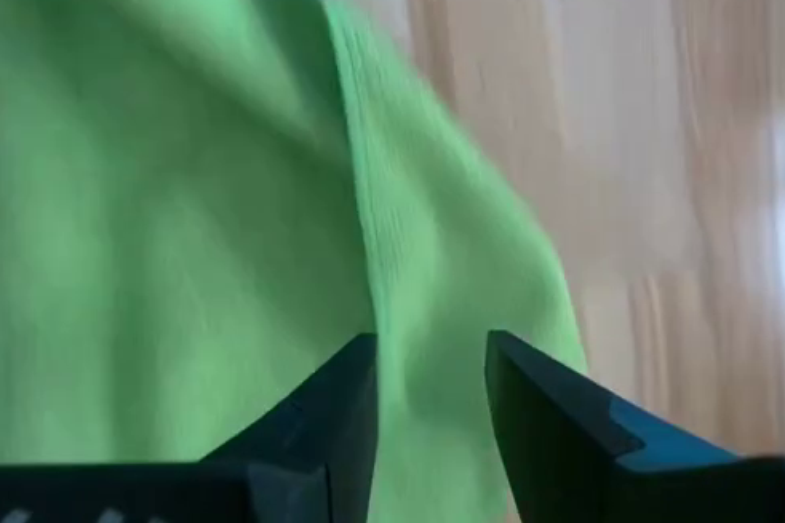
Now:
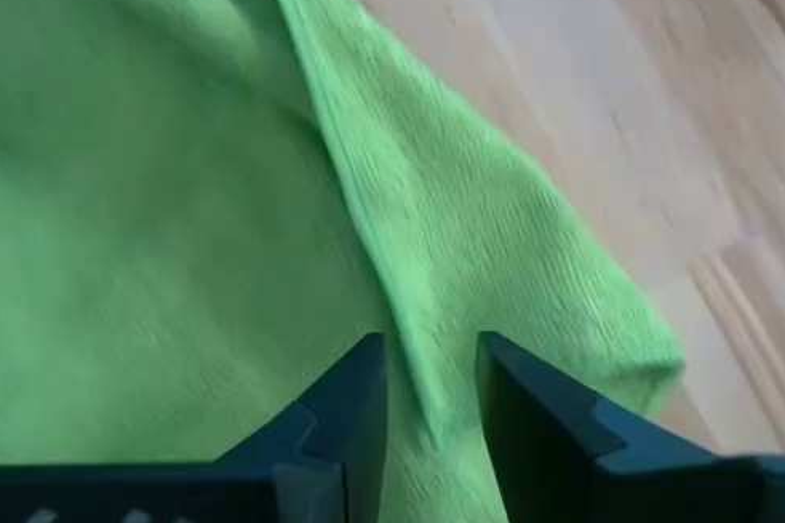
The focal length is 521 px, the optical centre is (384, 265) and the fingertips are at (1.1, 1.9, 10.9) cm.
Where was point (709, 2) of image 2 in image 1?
[748, 43]
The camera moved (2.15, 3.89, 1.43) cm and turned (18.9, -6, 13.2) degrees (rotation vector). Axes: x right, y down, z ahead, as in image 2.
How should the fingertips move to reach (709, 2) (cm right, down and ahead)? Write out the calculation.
In image 1: (748, 43)
Lens distortion: small
Corrected for the turn = (748, 43) rotated by (-18.9, 6, -13.2) degrees = (749, 139)
Shift in y = 139 - 2 = 137 px
Pixels from centre = 139 - 265 = -126 px
Depth = (focal length * move down - pixels from centre * move ahead) / shift = (521 * 3.89 - (-126) * 1.43) / 137 = (2026.69 - (-180.18)) / 137 = 2206.87 / 137 = 16.1 cm
Right of the camera: about 10.2 cm
Down from the camera: about -8.3 cm
From the fingertips = (right, down, depth) - fingertips = (10.2, -8.3, 16.1) - (1.1, 1.9, 10.9) = (9.1, -10.2, 5.2) cm
Is that point where the fingertips would close? no
